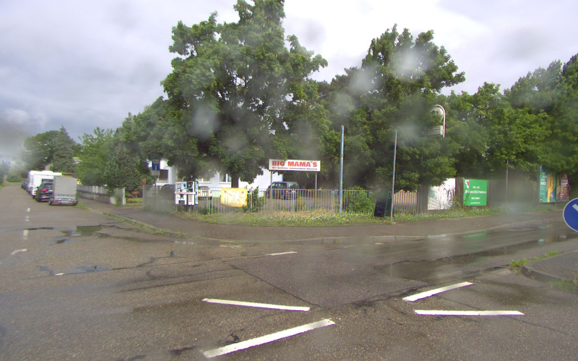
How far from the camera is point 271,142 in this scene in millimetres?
15359

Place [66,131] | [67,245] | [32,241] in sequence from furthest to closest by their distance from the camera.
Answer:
[66,131] → [32,241] → [67,245]

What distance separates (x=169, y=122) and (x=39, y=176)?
25.8m

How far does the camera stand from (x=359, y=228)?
11041 millimetres

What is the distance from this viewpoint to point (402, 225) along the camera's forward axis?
12527 mm

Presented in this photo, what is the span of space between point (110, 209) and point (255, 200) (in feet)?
30.7

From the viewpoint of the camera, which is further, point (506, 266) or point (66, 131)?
point (66, 131)

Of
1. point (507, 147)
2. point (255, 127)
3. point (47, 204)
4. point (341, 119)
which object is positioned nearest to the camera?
point (255, 127)

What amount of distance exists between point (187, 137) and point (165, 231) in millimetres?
4643

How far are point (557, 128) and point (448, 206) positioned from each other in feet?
48.7

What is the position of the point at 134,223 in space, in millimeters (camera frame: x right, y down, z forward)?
(-6031, 1617, 12830)

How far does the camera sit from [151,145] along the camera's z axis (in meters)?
14.5

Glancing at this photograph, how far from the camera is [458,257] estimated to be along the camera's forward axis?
2250 cm

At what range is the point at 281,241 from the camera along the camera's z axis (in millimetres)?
9360

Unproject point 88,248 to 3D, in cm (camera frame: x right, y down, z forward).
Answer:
(-474, 154, 774)

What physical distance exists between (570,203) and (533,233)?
748mm

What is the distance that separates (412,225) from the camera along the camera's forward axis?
12.9m

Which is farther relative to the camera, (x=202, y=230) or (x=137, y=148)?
(x=137, y=148)

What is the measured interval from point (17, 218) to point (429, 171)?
18436 mm

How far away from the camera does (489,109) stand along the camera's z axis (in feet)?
79.3

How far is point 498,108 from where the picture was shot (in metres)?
22.2

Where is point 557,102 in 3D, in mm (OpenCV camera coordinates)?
(20164, -5617, 26252)

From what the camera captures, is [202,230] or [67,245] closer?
[67,245]
